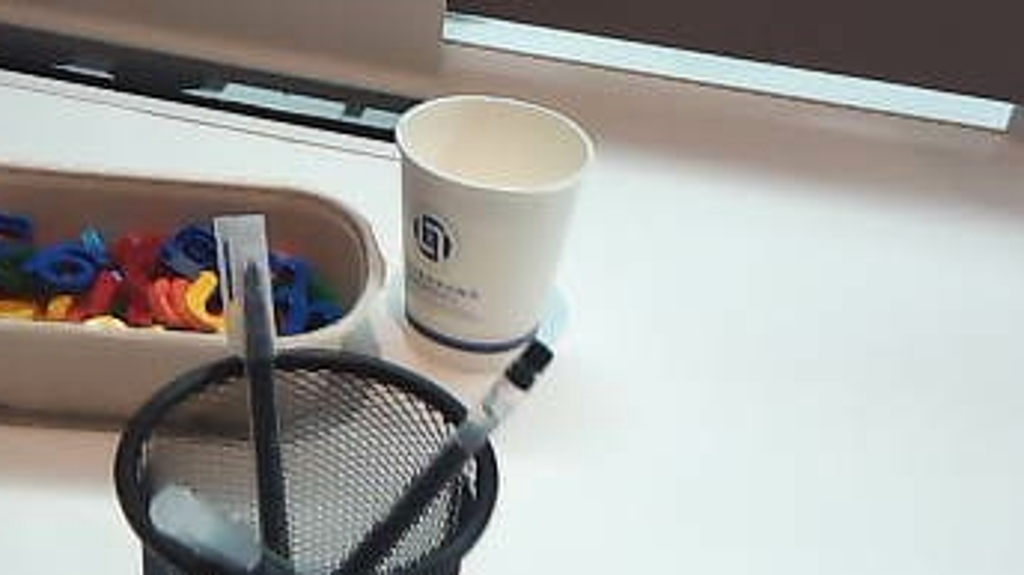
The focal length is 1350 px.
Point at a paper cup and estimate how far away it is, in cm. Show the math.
Location: (471, 254)
Endpoints: (494, 96), (494, 350)
Apparent span = 350 - 96 = 254 px
Physical span ≈ 9.7 cm
Depth = focal length · physical span / apparent span = 1350 · 9.7 / 254 = 51.6 cm
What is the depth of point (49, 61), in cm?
72.0
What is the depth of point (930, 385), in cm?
54.1
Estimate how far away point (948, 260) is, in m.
0.62
